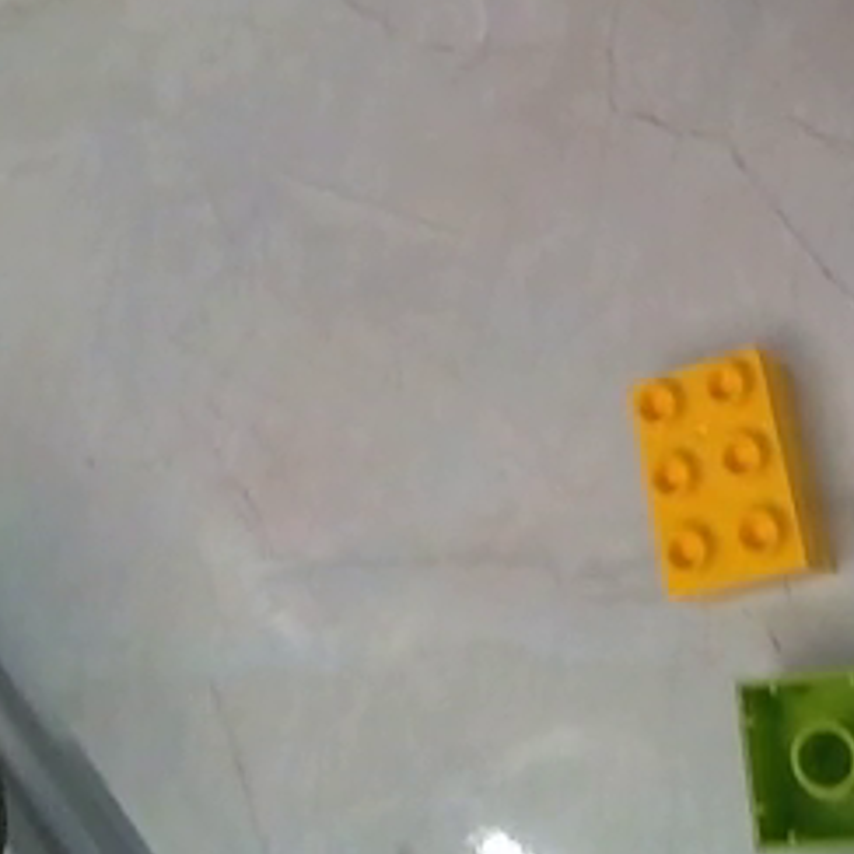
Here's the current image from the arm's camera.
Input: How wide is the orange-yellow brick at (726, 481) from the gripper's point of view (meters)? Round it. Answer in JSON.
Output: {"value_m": 0.03}
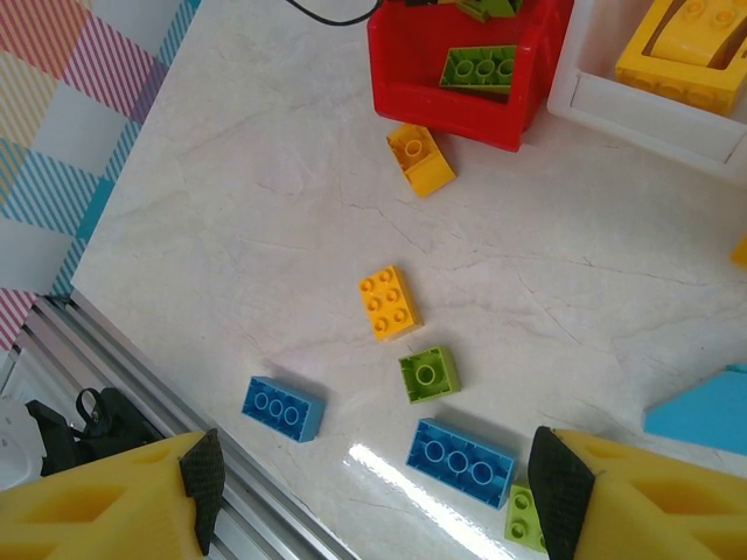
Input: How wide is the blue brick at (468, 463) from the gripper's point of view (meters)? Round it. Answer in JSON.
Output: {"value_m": 0.03}
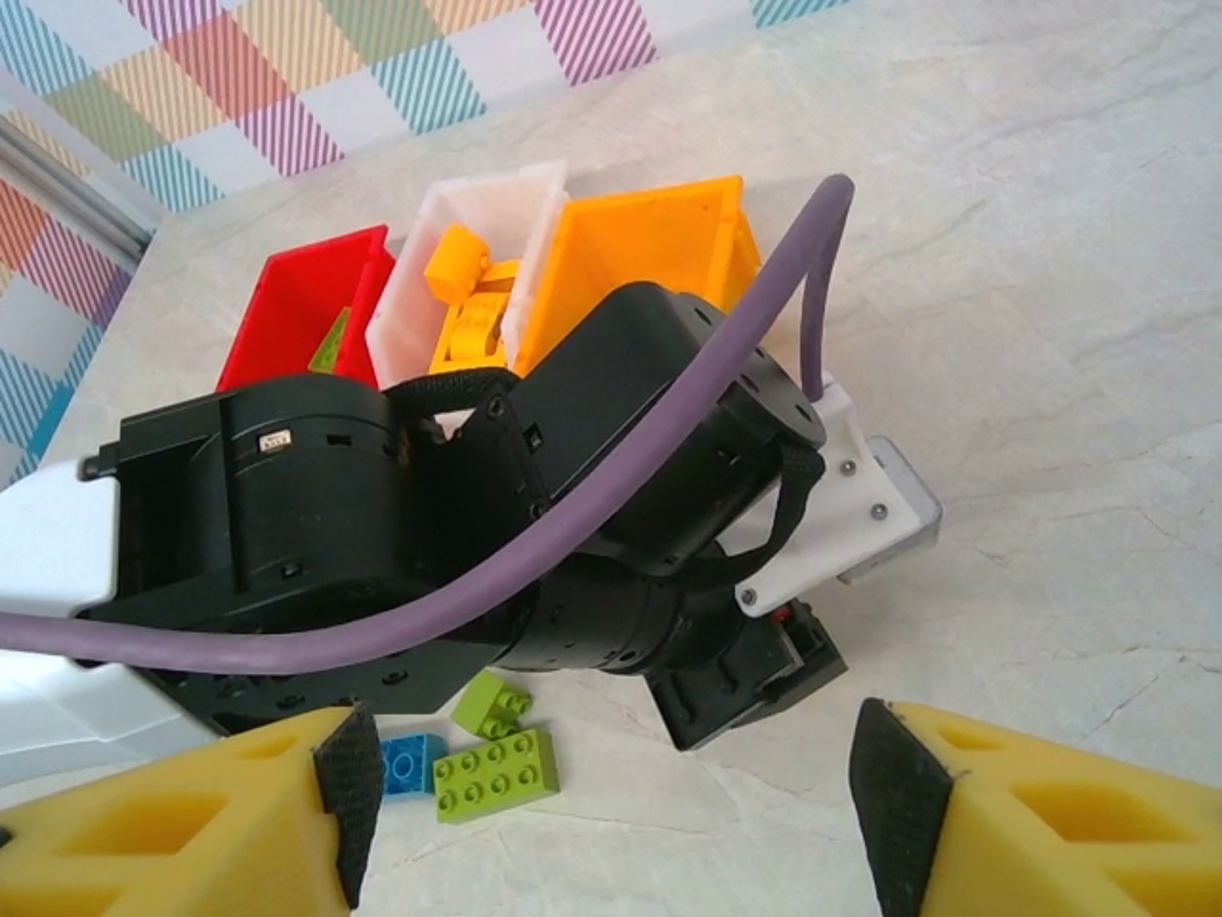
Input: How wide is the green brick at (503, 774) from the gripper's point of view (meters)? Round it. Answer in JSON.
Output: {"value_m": 0.03}
